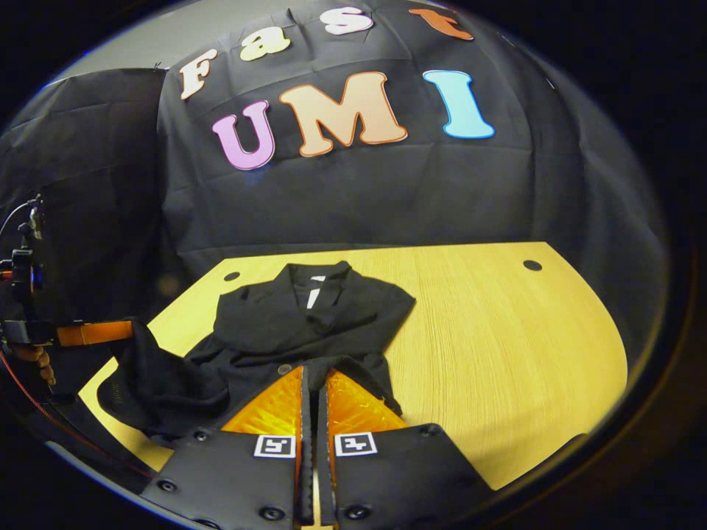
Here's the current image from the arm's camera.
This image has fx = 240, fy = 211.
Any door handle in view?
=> No.
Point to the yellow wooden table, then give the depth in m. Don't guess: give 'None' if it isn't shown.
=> (504, 347), 0.308 m
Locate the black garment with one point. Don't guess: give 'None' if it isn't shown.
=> (297, 323)
